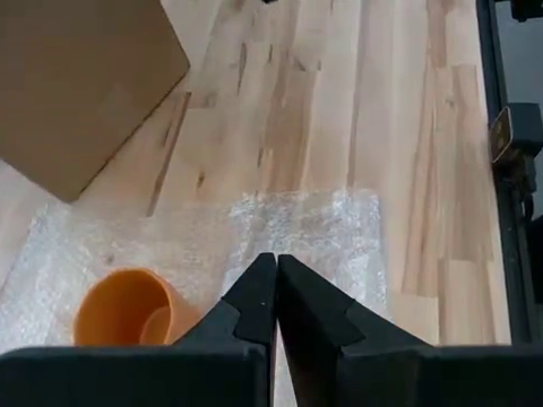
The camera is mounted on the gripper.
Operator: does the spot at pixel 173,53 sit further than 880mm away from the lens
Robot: No.
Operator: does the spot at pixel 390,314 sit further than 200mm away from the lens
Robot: Yes.
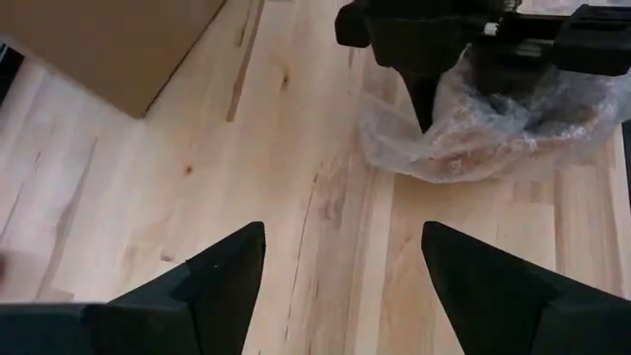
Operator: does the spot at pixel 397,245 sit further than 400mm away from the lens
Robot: No.
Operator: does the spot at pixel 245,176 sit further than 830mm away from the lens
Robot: No.
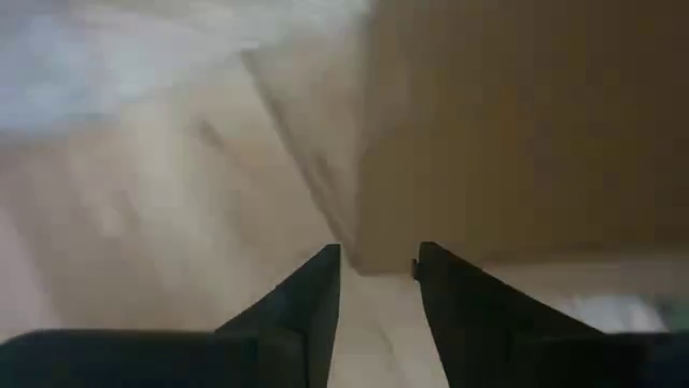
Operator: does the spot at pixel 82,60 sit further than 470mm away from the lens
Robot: No.
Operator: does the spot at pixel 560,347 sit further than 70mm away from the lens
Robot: No.
